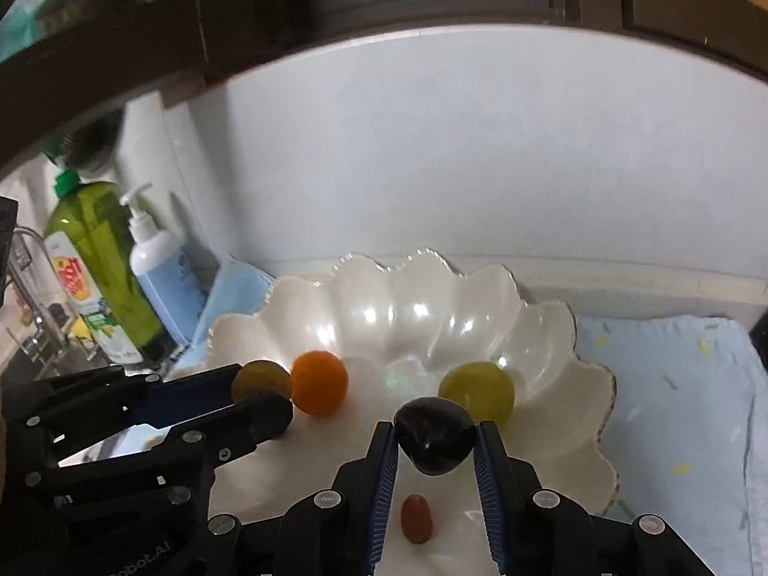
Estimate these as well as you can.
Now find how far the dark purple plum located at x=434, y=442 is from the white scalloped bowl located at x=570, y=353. 13 centimeters
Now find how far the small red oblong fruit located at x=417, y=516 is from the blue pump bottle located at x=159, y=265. 32 centimeters
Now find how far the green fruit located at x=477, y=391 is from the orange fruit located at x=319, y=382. 11 centimeters
